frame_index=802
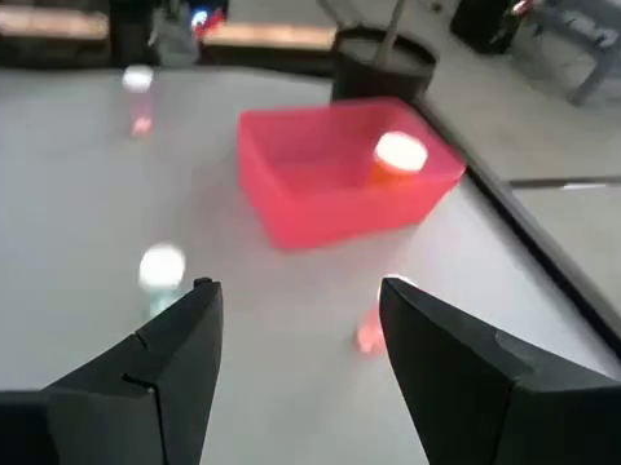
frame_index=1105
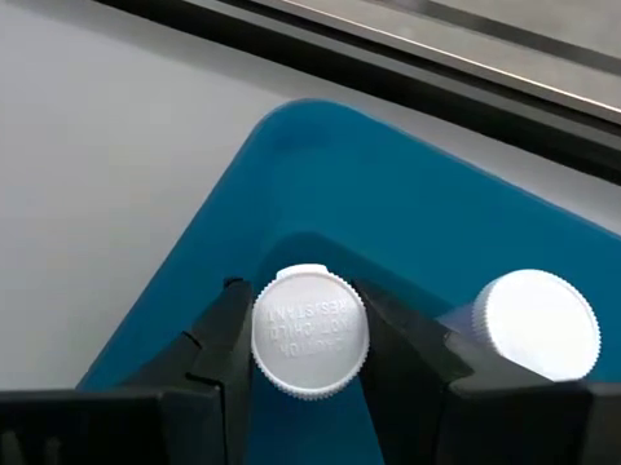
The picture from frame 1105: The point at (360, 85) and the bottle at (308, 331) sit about 14.7cm from each other.
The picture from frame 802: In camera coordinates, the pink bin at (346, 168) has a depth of 44.9cm.
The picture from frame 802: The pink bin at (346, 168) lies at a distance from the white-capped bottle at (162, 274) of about 25.9cm.
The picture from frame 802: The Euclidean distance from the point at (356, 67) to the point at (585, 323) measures 31.3cm.
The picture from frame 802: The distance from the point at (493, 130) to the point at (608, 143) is 71.0cm.
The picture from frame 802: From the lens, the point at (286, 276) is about 34.1cm away.
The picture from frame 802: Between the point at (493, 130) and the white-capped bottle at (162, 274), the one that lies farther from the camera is the point at (493, 130).
